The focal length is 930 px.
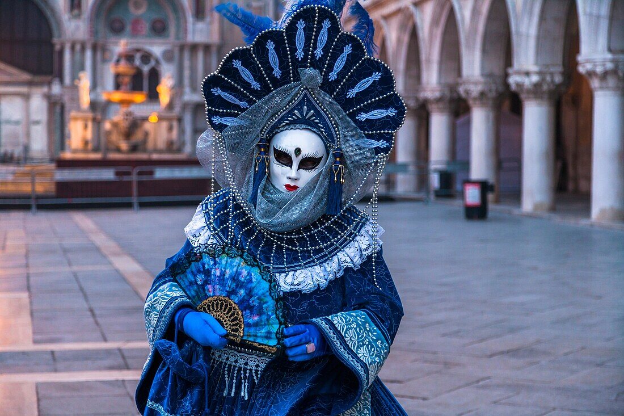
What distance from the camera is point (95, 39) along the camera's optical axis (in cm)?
4312

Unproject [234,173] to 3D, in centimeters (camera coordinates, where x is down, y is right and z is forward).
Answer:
(-11, -25, 296)

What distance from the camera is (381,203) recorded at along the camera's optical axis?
21.3m

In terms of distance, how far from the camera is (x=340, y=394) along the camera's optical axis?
285 cm

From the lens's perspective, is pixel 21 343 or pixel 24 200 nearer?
pixel 21 343

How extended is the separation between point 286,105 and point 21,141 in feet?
142

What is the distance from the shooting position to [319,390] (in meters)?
2.85

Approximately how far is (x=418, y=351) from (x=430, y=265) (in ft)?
13.7

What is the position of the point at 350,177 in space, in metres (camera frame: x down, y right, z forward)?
(-0.10, 0.12, 2.94)

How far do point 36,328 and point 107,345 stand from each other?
85 centimetres

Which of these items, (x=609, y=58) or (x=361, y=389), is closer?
(x=361, y=389)

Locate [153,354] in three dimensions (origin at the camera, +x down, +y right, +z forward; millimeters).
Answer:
(458, -494, 2896)

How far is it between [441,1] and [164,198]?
7727 mm

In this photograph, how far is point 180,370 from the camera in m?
2.75

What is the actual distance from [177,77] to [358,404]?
42.3 m

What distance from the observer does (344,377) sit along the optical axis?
9.38 ft

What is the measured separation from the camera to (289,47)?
9.40ft

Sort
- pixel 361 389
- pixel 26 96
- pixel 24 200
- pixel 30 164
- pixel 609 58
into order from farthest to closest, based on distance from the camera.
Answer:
pixel 26 96 → pixel 30 164 → pixel 24 200 → pixel 609 58 → pixel 361 389

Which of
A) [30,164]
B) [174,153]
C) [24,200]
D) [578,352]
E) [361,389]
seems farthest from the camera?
[30,164]

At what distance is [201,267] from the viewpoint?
2900 mm

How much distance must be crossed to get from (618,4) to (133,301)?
989 cm

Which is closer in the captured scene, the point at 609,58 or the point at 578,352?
the point at 578,352

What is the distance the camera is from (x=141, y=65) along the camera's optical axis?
4434 centimetres
